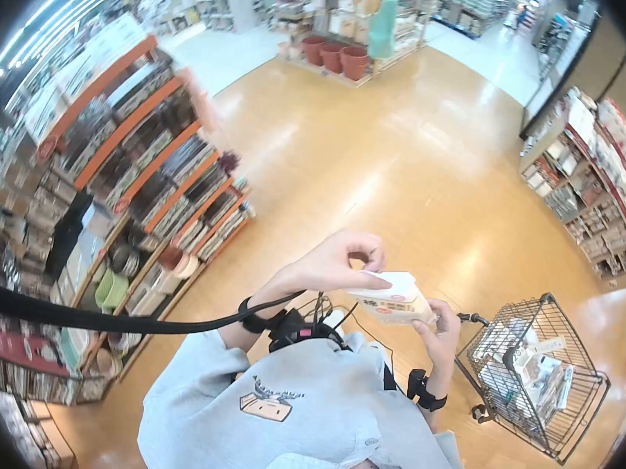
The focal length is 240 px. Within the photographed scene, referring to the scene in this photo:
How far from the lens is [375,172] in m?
1.671

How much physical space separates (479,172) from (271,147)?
1786 mm

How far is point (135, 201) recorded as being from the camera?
2.763ft

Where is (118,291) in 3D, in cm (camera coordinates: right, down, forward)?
(-124.3, 35.7, 113.7)

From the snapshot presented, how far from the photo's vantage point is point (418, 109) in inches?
76.79

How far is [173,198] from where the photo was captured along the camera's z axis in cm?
99.6

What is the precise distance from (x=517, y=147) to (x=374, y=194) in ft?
6.397

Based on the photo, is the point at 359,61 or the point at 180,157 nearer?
the point at 180,157

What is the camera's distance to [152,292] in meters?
1.341

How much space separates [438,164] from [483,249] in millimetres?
746

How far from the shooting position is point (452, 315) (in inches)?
12.91

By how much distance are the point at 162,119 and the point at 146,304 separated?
1267 mm

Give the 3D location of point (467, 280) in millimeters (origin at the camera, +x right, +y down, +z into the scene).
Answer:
(1062, 311, 1389)

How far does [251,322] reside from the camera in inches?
13.17

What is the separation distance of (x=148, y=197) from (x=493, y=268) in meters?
2.134

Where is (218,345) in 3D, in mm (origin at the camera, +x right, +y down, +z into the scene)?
(-149, 174, 331)

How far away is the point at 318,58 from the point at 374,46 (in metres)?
0.777

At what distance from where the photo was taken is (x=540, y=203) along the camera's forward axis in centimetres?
151.2

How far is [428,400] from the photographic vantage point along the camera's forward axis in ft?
1.103
